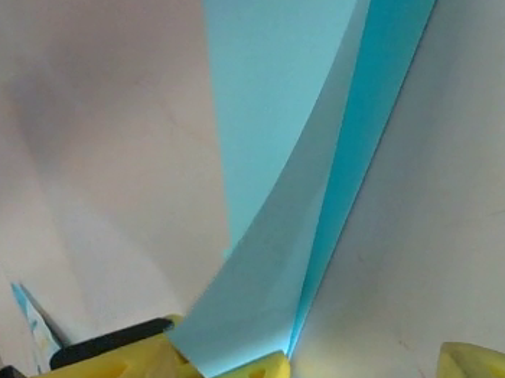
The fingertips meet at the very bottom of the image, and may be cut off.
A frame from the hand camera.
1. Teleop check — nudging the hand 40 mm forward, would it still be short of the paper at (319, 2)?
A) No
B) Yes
B
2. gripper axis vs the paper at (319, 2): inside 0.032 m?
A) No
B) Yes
A
